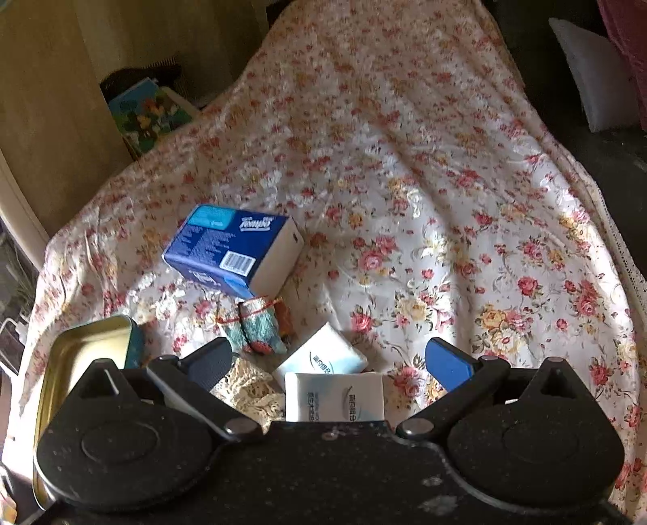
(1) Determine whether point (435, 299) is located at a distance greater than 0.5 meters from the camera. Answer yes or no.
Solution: No
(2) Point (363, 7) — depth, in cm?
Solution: 62.6
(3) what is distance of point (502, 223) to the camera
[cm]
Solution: 30.9
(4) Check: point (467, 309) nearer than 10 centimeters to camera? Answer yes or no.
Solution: No
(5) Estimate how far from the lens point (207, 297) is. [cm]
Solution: 34.4
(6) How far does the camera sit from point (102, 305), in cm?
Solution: 37.0
